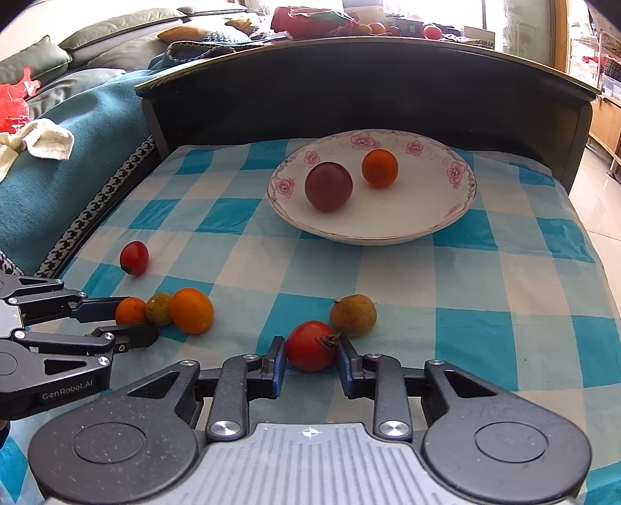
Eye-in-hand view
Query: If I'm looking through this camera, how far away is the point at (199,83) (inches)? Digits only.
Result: 11.7
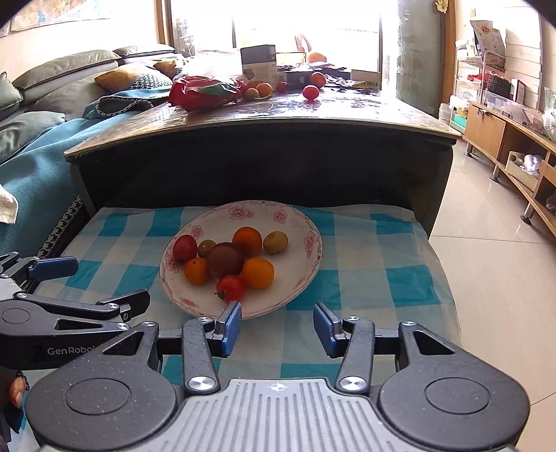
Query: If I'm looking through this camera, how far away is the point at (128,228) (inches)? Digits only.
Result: 14.3
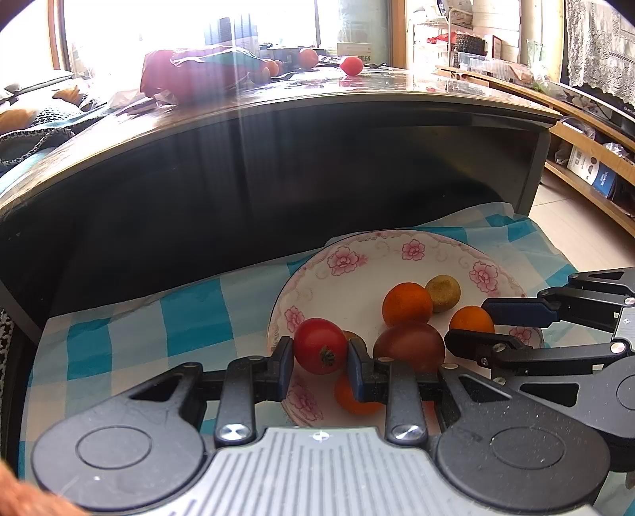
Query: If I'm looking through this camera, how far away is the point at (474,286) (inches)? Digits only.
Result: 7.9
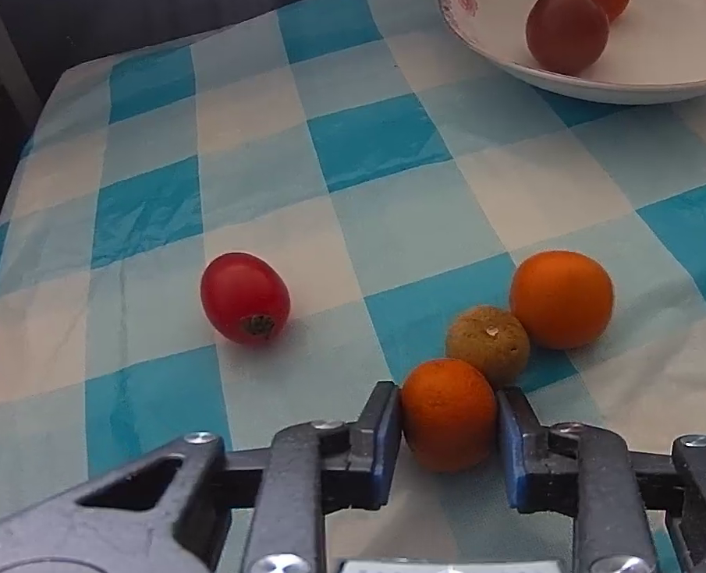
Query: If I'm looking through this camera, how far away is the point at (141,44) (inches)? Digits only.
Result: 13.2
